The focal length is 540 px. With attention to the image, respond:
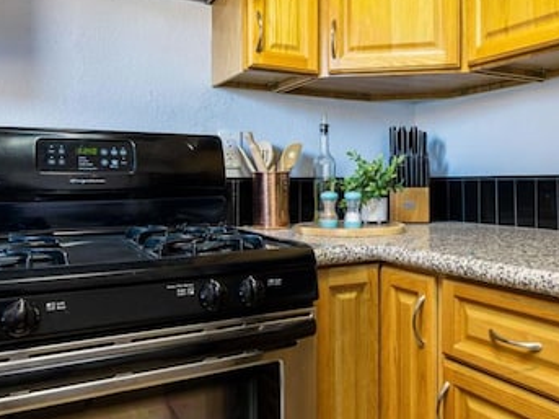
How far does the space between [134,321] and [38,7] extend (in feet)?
3.46

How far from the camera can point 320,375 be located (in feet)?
4.17

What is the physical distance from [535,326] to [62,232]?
46.2 inches

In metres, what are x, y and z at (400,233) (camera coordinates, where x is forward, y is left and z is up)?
(1.54, -0.35, -0.07)

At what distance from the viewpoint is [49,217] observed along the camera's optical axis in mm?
1484

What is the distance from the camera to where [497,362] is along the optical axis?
3.38ft

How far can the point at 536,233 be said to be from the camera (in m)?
1.49

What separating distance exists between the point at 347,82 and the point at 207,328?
104 cm

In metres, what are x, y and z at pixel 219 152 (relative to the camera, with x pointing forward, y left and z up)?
(1.68, 0.18, 0.18)

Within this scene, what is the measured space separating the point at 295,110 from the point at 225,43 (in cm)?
37

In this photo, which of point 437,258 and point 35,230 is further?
point 35,230

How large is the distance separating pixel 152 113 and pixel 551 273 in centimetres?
127

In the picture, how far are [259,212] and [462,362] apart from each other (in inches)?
32.7

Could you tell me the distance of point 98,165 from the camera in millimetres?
1533

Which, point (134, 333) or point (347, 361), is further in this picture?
point (347, 361)

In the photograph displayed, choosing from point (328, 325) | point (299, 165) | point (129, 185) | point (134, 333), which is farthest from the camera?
point (299, 165)

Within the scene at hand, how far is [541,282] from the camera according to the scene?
90 cm

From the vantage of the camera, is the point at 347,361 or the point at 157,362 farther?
the point at 347,361

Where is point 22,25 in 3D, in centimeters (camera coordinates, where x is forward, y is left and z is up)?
(157, 72, 52)

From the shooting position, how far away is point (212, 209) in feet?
5.46

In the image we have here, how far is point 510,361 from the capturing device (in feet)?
3.29

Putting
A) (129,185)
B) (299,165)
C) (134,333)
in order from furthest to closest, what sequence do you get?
(299,165) > (129,185) > (134,333)

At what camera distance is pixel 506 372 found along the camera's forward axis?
101 centimetres
